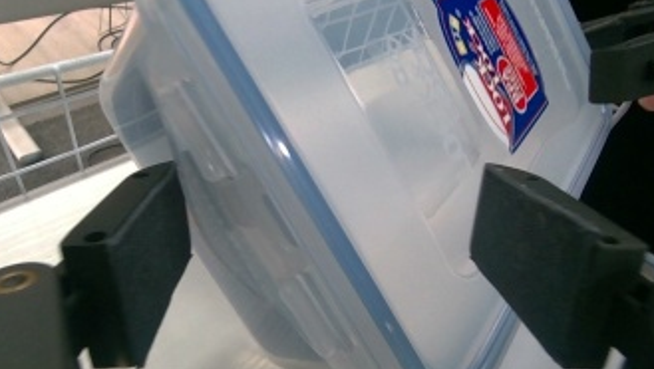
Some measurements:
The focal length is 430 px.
Prompt: Which sits in front relative to the camera, pixel (641, 278) or pixel (549, 106)?
Response: pixel (641, 278)

Prompt: What's the camera's distance to pixel (20, 296) in m? No need to be exact. Digits only.
Response: 0.07

Prompt: How much distance separates the camera from pixel (585, 302) in m? No need to be exact. Digits only.
Response: 0.08

Prompt: Is pixel (46, 20) less than 1 m out from the lens?
Response: No

